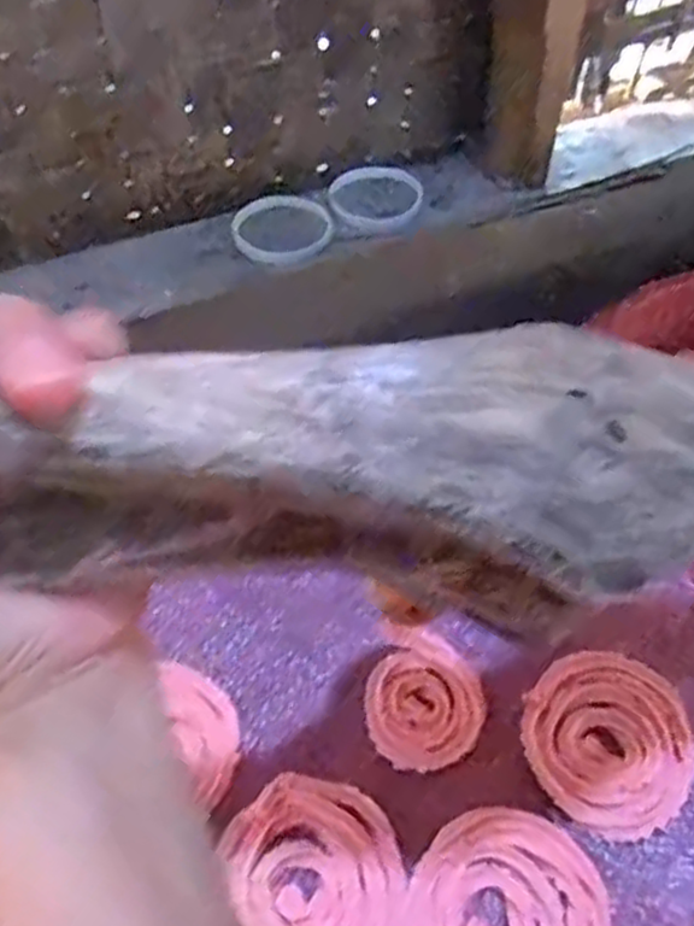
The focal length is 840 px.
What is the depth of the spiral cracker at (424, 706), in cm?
38.7
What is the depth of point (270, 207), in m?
0.767
